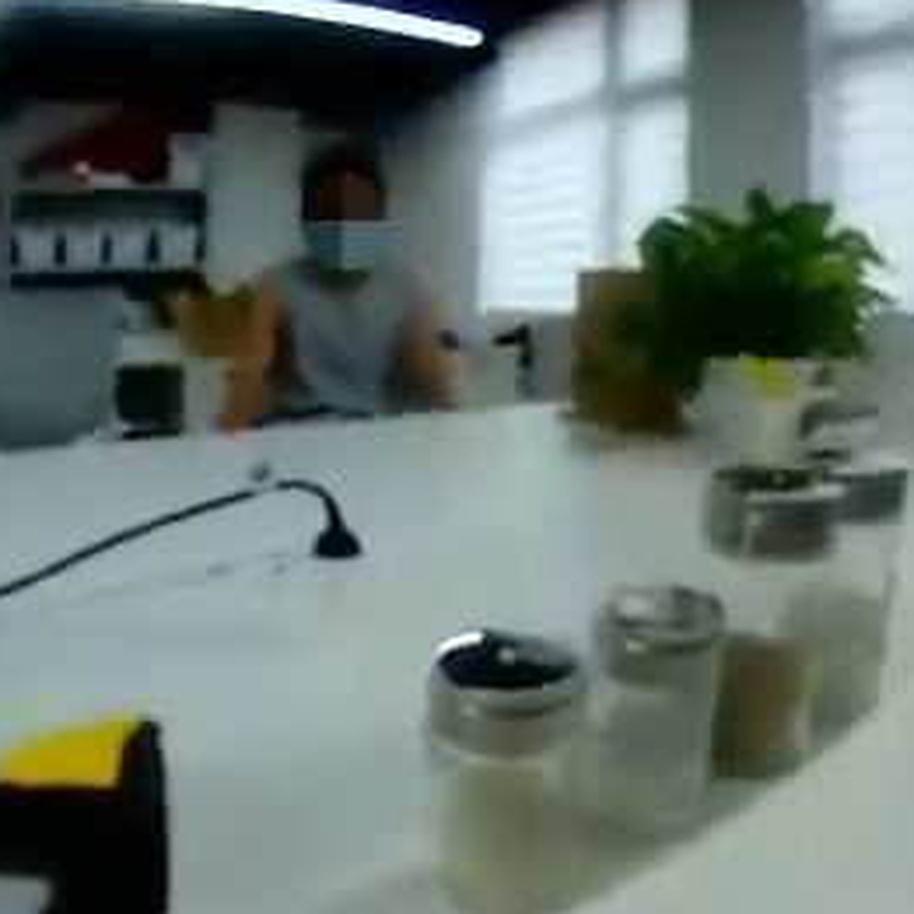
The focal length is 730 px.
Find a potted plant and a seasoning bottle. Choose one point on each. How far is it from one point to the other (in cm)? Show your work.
Potted plant: pixel (758, 299), depth ~ 96.1 cm
Seasoning bottle: pixel (499, 691), depth ~ 18.1 cm
Difference in the image plane ~ 35.5 cm
Depth difference = 96.1 - 18.1 = 78.0 cm
Straight-line distance = sqrt(difference in the image plane**2 + depth difference**2) = sqrt(35.5**2 + 78.0**2) = 85.7 cm
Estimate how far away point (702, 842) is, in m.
0.227
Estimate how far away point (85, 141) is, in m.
4.069
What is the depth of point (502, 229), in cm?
435.7
